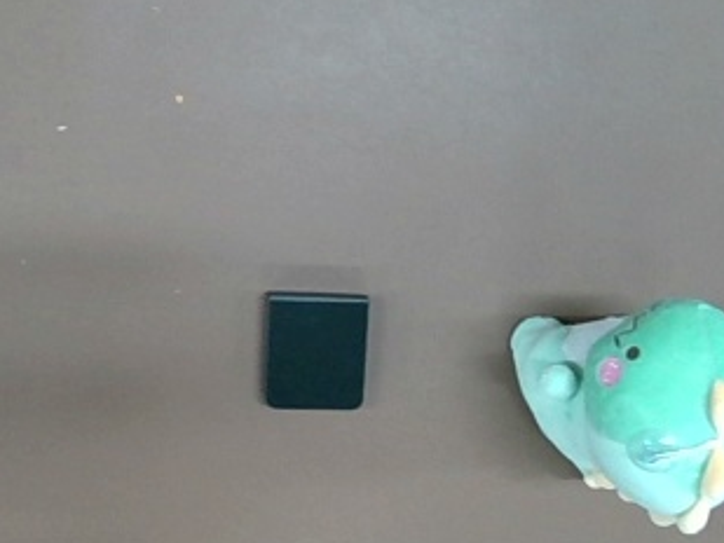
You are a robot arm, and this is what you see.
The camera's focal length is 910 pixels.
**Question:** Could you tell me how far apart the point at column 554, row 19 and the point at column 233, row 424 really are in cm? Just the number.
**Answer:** 36.2

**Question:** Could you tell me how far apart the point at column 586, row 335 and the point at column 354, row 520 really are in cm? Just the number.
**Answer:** 22.3

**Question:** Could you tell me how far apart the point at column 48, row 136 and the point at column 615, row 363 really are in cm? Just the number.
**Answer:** 39.3

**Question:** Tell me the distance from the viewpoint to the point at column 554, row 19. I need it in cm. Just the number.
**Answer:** 63.9

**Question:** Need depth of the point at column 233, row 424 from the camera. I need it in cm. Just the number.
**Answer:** 65.6

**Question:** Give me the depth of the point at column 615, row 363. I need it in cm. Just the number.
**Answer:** 53.3

